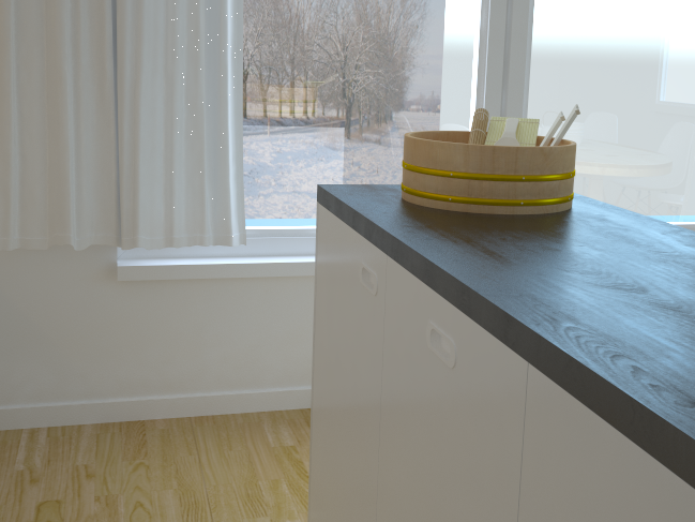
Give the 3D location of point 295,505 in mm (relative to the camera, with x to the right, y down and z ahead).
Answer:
(-144, 683, 2717)

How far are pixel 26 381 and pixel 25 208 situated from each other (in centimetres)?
59

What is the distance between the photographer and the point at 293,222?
3.39 metres

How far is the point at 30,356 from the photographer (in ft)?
10.4

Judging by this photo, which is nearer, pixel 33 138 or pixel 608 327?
pixel 608 327

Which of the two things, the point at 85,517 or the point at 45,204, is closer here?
the point at 85,517

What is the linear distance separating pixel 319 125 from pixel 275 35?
1.13 feet

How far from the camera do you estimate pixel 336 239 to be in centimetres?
204

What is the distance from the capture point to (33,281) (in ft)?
10.3

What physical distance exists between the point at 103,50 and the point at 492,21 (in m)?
1.35

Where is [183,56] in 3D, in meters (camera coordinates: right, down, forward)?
(-0.51, -0.64, 2.99)

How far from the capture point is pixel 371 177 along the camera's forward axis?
11.2ft

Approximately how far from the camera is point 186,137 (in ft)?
9.98

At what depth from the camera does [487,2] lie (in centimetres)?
336

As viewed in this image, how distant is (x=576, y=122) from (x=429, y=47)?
66 cm

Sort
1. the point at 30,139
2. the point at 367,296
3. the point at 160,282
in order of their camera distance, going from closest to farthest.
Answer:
the point at 367,296 → the point at 30,139 → the point at 160,282

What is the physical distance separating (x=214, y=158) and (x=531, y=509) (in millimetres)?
2197

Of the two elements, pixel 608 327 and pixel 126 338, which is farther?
pixel 126 338

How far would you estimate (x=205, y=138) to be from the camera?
3046 mm

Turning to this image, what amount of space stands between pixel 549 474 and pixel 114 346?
241 centimetres

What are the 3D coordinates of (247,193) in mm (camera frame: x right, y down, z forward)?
(-344, -236, 3326)

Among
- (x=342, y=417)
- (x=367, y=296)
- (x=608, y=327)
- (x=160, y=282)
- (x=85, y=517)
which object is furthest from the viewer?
(x=160, y=282)

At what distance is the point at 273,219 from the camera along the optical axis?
3366 mm
